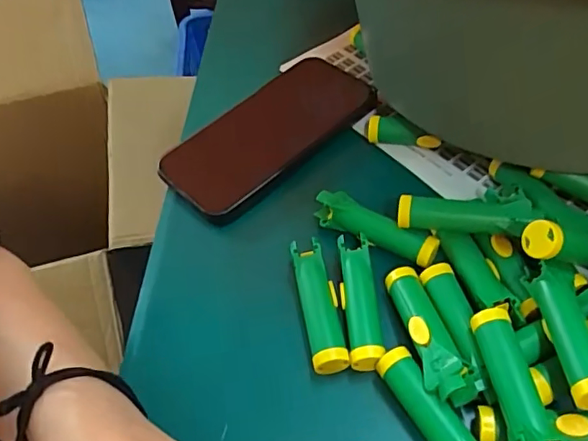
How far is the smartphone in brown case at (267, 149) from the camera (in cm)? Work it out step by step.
Endpoints: (181, 197), (354, 76)
True size ≈ 15.7 cm
Size in pixels = √((354 − 181)² + (197 − 76)²) = 211 px
Focal length ≈ 540 px
Depth = focal length × true size / size in pixels = 540 × 15.7 / 211 = 40.2 cm
